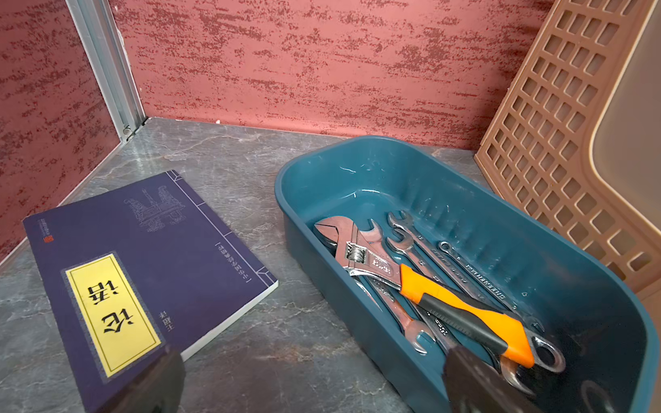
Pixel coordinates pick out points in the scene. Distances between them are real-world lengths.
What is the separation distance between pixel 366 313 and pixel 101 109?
454mm

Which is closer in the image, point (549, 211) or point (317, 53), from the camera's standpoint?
point (549, 211)

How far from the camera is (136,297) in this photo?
188mm

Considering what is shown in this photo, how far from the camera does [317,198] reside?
28.2cm

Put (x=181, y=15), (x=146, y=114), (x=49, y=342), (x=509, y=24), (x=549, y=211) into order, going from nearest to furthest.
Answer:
1. (x=49, y=342)
2. (x=549, y=211)
3. (x=181, y=15)
4. (x=509, y=24)
5. (x=146, y=114)

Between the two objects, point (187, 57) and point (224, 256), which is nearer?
point (224, 256)

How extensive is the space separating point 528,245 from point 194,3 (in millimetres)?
446

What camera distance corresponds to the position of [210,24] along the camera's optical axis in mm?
354

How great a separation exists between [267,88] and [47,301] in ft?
1.118

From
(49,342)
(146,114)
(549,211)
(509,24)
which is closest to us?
(49,342)

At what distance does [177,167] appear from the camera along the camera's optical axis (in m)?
0.318

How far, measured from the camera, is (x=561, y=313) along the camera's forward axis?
0.222 metres

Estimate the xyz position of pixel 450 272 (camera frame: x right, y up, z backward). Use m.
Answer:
(0.109, -0.057, -0.257)

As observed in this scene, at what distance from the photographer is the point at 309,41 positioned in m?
0.371

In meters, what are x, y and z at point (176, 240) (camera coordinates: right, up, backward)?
(-0.136, -0.028, -0.231)

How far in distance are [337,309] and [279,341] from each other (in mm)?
48

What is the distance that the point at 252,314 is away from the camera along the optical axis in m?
0.207

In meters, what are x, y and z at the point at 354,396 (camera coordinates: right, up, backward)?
(0.015, -0.117, -0.180)

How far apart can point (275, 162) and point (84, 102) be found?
26.6cm

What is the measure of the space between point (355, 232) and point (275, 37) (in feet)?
0.920

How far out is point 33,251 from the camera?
0.640 feet

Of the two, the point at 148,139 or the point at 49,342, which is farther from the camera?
the point at 148,139

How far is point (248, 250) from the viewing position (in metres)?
0.238
